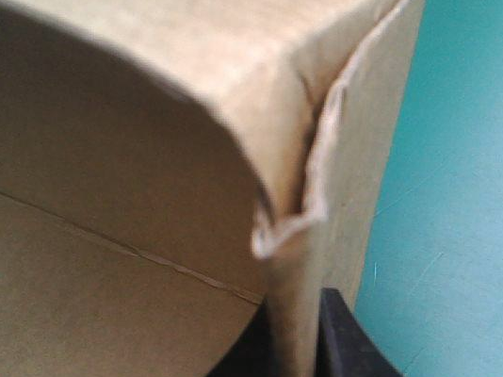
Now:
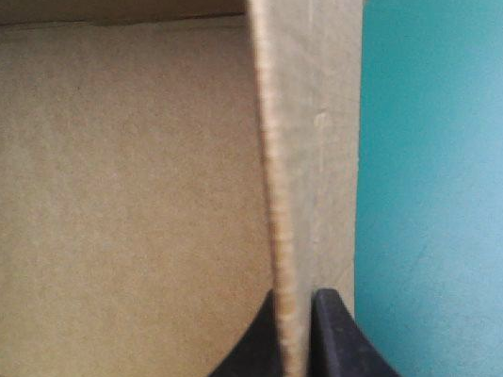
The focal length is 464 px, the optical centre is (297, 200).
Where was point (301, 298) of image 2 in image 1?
moved
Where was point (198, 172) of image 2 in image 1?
out of view
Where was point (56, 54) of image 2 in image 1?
out of view
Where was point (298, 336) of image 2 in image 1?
moved
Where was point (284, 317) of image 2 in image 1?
moved
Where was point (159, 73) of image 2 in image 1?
out of view
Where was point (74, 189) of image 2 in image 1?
out of view
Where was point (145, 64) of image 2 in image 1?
out of view
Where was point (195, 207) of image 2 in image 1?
out of view
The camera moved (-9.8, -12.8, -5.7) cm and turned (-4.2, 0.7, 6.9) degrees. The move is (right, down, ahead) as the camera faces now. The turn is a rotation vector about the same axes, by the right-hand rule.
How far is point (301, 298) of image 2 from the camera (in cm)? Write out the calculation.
Match in image 1: it moved, so can't triangulate
Estimated depth ≈ 9.3 cm
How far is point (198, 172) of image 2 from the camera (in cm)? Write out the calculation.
Match in image 1: out of view, so can't triangulate
Estimated depth ≈ 18.0 cm
